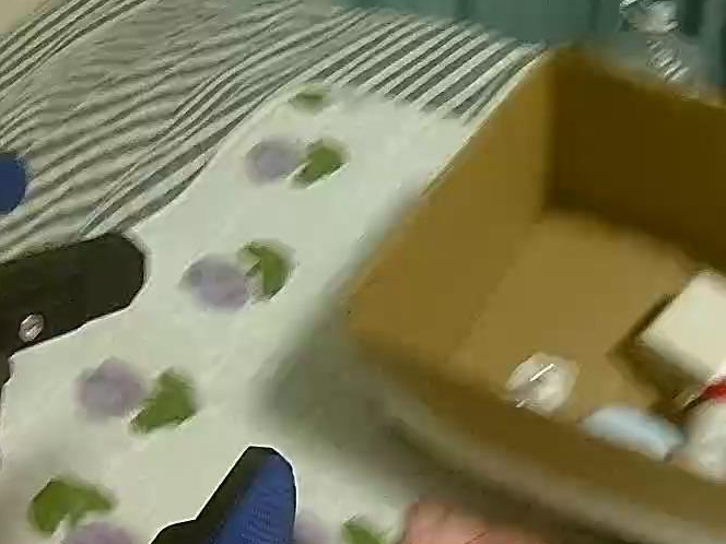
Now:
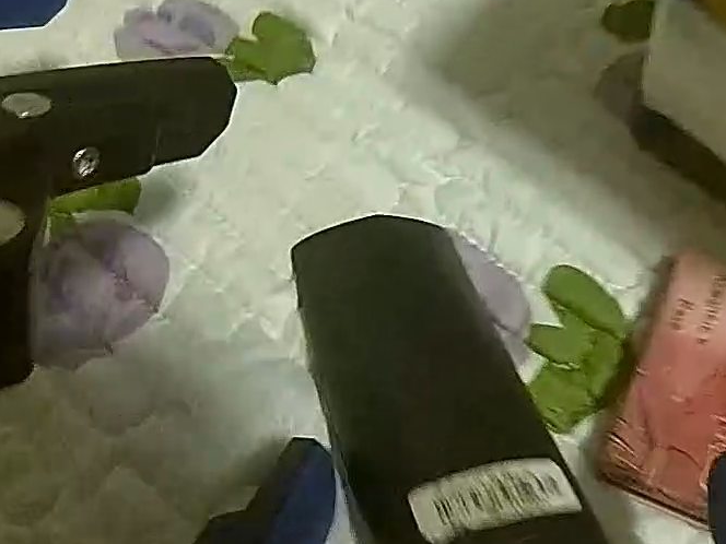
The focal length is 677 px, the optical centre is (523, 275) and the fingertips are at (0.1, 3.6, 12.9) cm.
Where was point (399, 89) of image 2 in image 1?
[249, 419]
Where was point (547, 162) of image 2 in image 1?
[339, 456]
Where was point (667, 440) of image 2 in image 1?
out of view
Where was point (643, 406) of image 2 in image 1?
out of view
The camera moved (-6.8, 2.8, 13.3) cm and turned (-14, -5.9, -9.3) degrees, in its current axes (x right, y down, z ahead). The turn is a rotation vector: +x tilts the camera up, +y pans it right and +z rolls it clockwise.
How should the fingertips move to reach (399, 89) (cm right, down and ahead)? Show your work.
Match in image 1: (249, 419)
Lens distortion: too large to triangulate
Depth ≈ 19.3 cm
Right of the camera ≈ -3.7 cm
Down from the camera ≈ -5.5 cm
Offset = (right, down, depth) − fingertips = (-3.7, -5.5, 19.3) − (0.1, 3.6, 12.9) = (-3.8, -9.1, 6.4) cm
Between the fingers? no
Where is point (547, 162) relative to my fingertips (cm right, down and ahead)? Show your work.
Match in image 1: (339, 456)
Lens distortion: too large to triangulate
Depth ≈ 19.0 cm
Right of the camera = (x − centre x) × depth / focal length = (547 − 523) × 19.0 / 677 = 0.7 cm
Down from the camera = (y − centre y) × depth / focal length = (162 − 275) × 19.0 / 677 = -3.2 cm
Offset = (right, down, depth) − fingertips = (0.7, -3.2, 19.0) − (0.1, 3.6, 12.9) = (0.6, -6.8, 6.1) cm
Between the fingers? no
